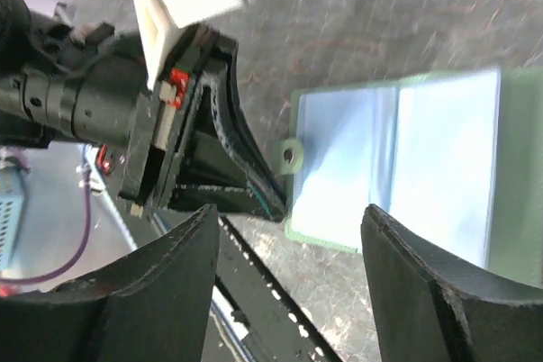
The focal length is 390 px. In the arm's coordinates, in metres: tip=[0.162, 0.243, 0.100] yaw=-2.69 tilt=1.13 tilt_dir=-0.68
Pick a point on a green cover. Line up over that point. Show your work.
Green cover: pixel (530, 85)
Going straight down, the gripper lands at: (399, 206)
Gap right in the image ≈ 0.066 m
Gap up in the image ≈ 0.057 m
Image right, in the arm's axes = (cos(yaw), sin(yaw)) = (cos(-2.69), sin(-2.69)) = (-0.900, -0.436)
Image up, in the arm's axes = (-sin(yaw), cos(yaw)) = (0.436, -0.900)
Move = gap right · image right + gap up · image up = 0.066 · (-0.900, -0.436) + 0.057 · (0.436, -0.900) = (-0.035, -0.080) m
Goal = tip + move = (0.162, 0.243) + (-0.035, -0.080) = (0.127, 0.163) m
Length of the move = √((-0.035)² + (-0.080)²) = 0.087 m
Already lined up (within 0.02 m)? 0.087 ≥ 0.02, so no
